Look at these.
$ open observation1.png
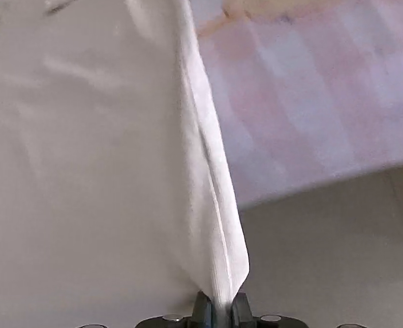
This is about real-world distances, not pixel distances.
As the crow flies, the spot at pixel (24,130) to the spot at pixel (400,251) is 79 cm.
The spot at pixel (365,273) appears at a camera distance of 76 cm.
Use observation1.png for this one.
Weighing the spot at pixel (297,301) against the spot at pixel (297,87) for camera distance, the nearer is the spot at pixel (297,87).
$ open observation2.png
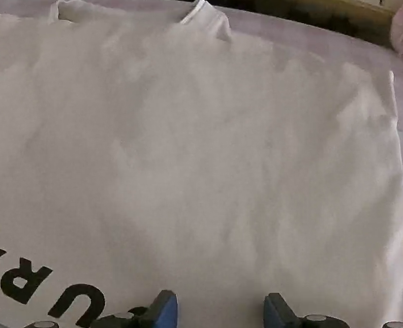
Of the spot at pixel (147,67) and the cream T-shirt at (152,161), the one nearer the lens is the cream T-shirt at (152,161).
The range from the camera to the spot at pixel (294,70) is 29 cm.
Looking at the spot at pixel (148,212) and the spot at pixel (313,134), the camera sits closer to the spot at pixel (148,212).
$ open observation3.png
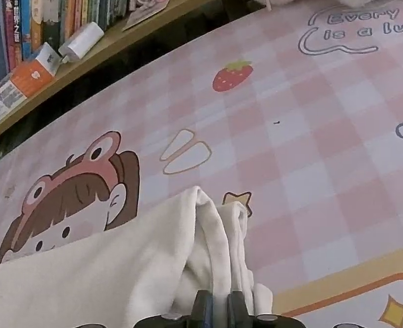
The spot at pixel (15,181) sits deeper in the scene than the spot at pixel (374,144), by 23 cm.
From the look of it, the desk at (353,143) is 20 cm from the camera.
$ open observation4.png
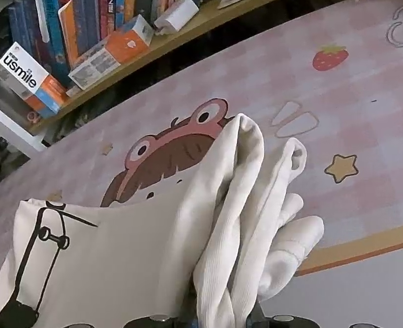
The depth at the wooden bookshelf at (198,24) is 47 cm.
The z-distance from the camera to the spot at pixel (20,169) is 68 cm.
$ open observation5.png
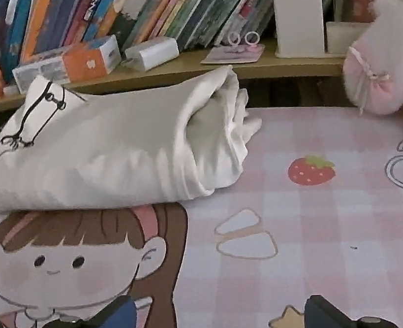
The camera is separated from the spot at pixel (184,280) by 22 cm.
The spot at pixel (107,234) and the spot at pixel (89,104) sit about 17 cm from each other.
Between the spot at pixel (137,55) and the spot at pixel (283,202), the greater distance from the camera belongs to the spot at pixel (137,55).
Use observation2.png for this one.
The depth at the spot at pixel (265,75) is 28 cm.
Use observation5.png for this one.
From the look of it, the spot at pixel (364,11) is 35 cm from the camera.
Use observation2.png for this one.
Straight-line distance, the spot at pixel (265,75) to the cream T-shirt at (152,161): 13 cm.
